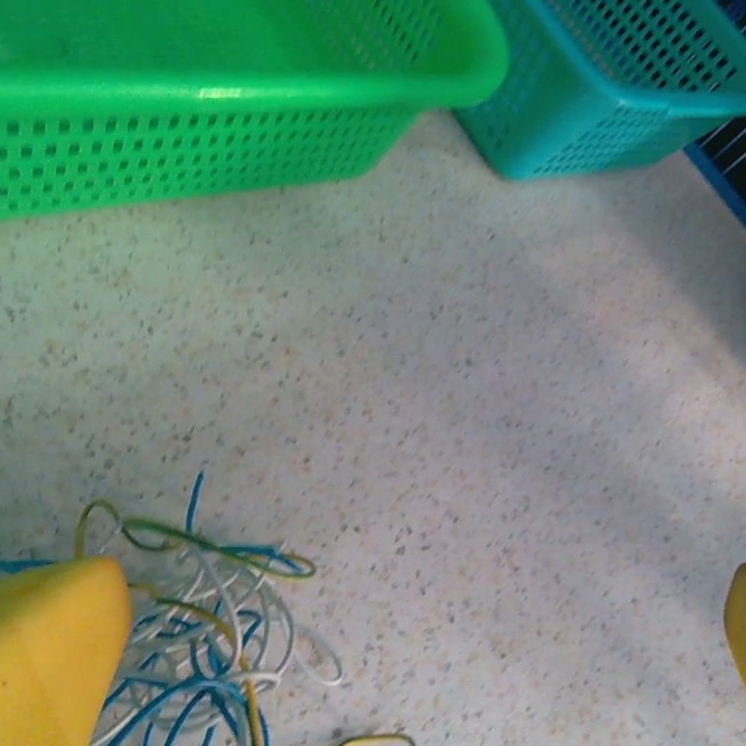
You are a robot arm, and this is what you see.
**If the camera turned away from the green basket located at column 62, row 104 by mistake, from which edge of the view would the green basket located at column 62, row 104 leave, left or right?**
Left.

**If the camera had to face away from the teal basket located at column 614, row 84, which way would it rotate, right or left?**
Left.

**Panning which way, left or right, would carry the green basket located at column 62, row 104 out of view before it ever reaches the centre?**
Right.

